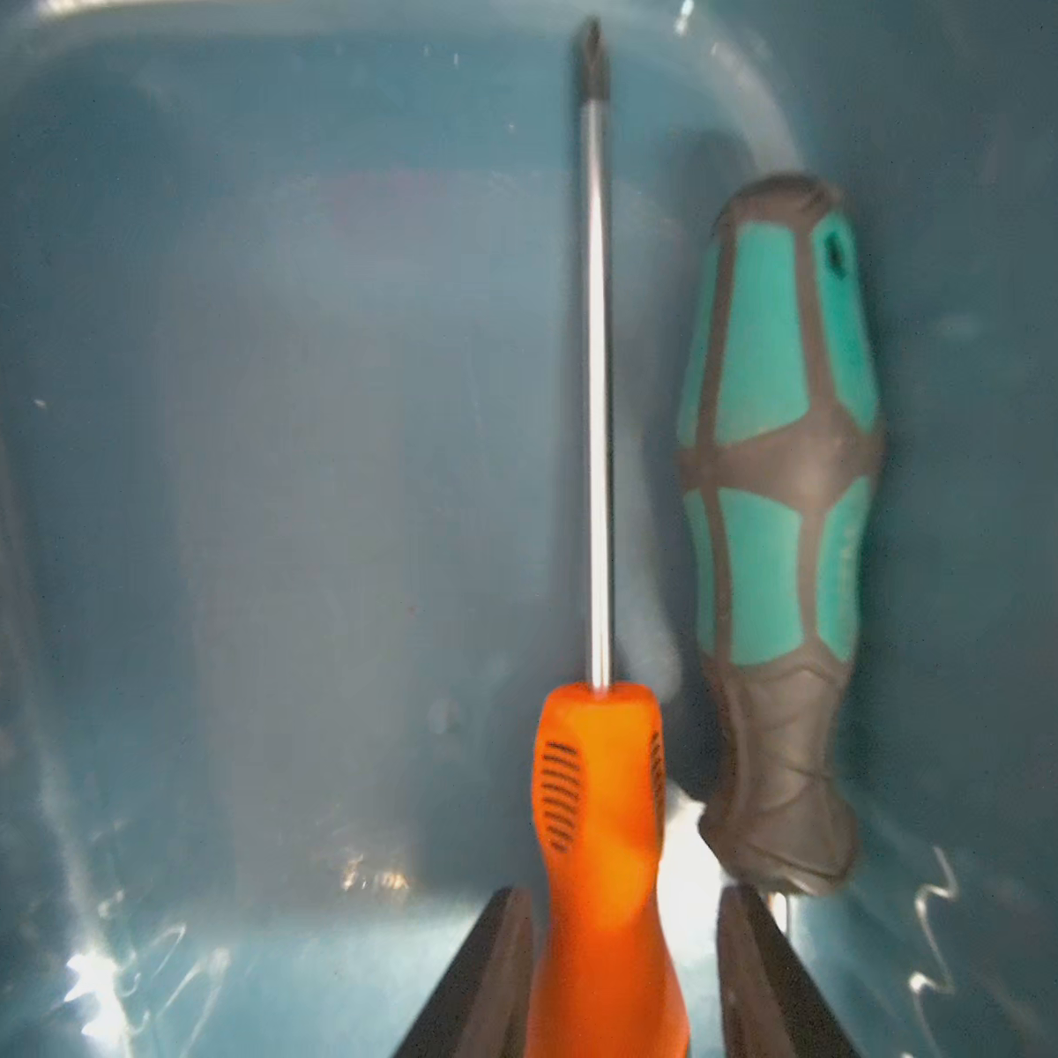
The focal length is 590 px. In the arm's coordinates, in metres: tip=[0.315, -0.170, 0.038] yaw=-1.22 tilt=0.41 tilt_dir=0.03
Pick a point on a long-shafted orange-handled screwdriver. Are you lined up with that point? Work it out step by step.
Long-shafted orange-handled screwdriver: pixel (604, 806)
Spot straight below the gripper: (592, 898)
Gap right in the image ~ 0.001 m
Gap up in the image ~ 0.017 m
Image right, in the arm's axes = (cos(yaw), sin(yaw)) = (cos(-1.22), sin(-1.22)) = (0.344, -0.939)
Image up, in the arm's axes = (-sin(yaw), cos(yaw)) = (0.939, 0.344)
Move = gap right * image right + gap up * image up = 0.001 * (0.344, -0.939) + 0.017 * (0.939, 0.344) = (0.016, 0.005) m
Target = tip + move = (0.315, -0.170) + (0.016, 0.005) = (0.331, -0.165) m
Distance to move = sqrt(0.016**2 + 0.005**2) = 0.017 m
Lined up (within 0.02 m)? 0.017 < 0.02, so yes
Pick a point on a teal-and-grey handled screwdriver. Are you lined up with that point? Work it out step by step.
Teal-and-grey handled screwdriver: pixel (778, 514)
Spot straight below the gripper: (592, 898)
Gap right in the image ~ 0.025 m
Gap up in the image ~ 0.058 m
Image right, in the arm's axes = (cos(yaw), sin(yaw)) = (cos(-1.22), sin(-1.22)) = (0.344, -0.939)
Image up, in the arm's axes = (-sin(yaw), cos(yaw)) = (0.939, 0.344)
Move = gap right * image right + gap up * image up = 0.025 * (0.344, -0.939) + 0.058 * (0.939, 0.344) = (0.063, -0.004) m
Target = tip + move = (0.315, -0.170) + (0.063, -0.004) = (0.378, -0.174) m
Distance to move = sqrt(0.063**2 + (-0.004)**2) = 0.063 m
Lined up (within 0.02 m)? 0.063 >= 0.02, so no
